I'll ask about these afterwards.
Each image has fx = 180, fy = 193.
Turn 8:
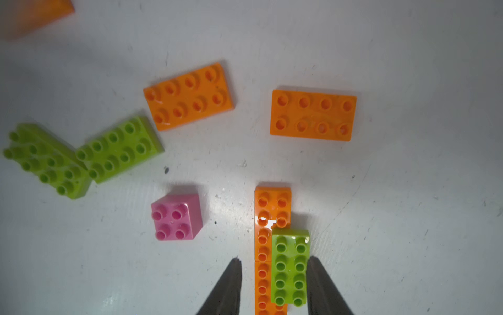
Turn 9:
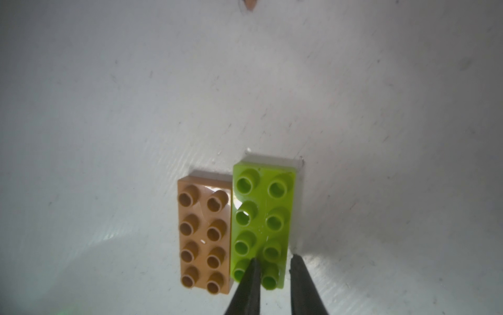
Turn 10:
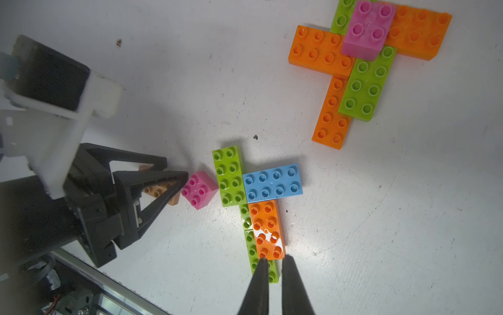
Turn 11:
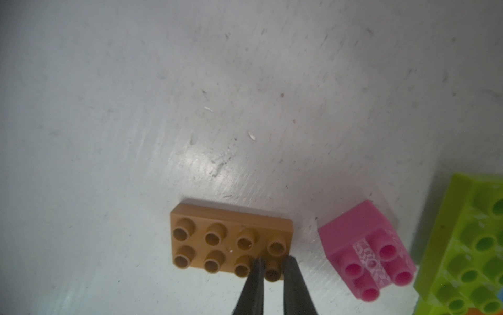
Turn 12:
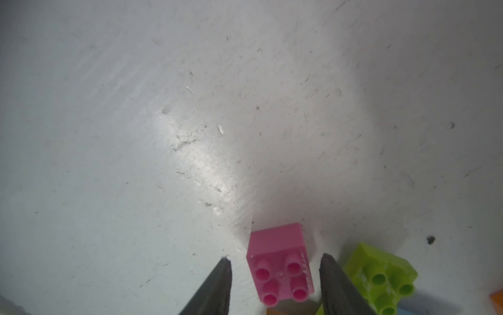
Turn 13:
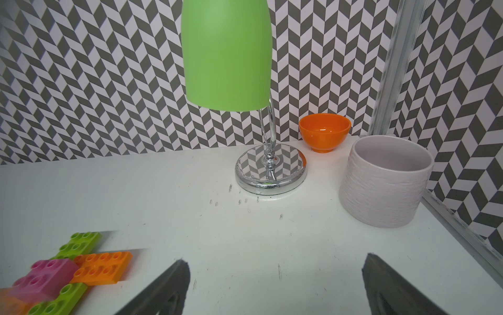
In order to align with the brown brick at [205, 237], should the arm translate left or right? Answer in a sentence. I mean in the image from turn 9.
With respect to the fingers, the brown brick at [205, 237] is located on the left.
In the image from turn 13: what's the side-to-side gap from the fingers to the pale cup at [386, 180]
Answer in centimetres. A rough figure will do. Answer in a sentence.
The left/right displacement of the pale cup at [386, 180] relative to the tool tip is 15 cm to the right.
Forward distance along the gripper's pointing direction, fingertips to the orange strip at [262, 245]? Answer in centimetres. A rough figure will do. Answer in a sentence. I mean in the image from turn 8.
Only counting the approach direction, the orange strip at [262, 245] is forward of the fingertip plane by 4 cm.
